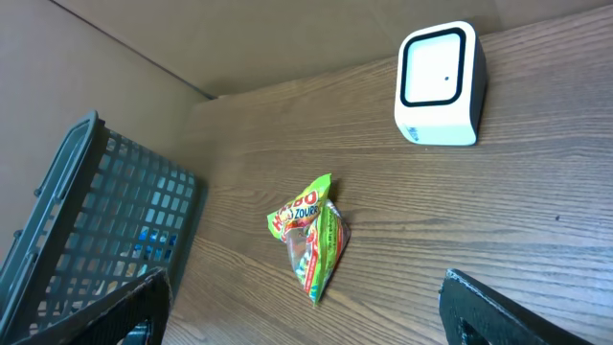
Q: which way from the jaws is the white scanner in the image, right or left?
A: right
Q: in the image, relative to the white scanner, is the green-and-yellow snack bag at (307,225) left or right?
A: left
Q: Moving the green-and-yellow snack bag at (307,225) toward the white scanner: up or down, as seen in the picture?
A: up
